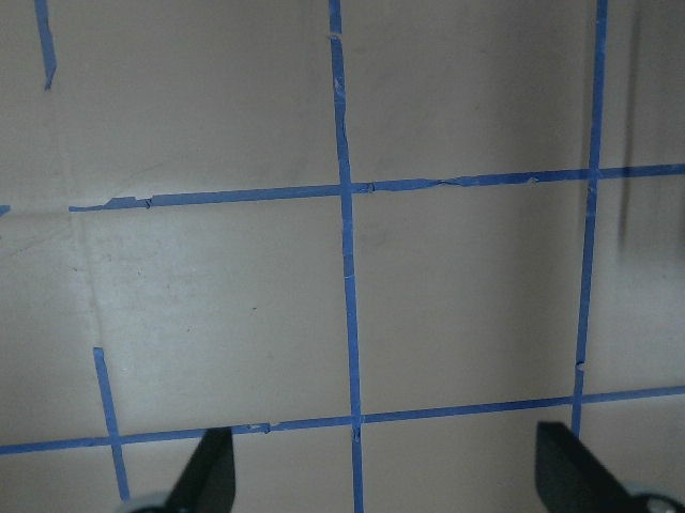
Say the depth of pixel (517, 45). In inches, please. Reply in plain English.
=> Looks like 17.5 inches.
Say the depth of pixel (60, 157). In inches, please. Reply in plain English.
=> Looks like 17.3 inches.
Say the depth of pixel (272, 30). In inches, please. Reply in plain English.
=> Looks like 16.8 inches.
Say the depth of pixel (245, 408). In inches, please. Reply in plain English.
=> Looks like 20.0 inches.
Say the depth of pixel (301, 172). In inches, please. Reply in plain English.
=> Looks like 18.0 inches.
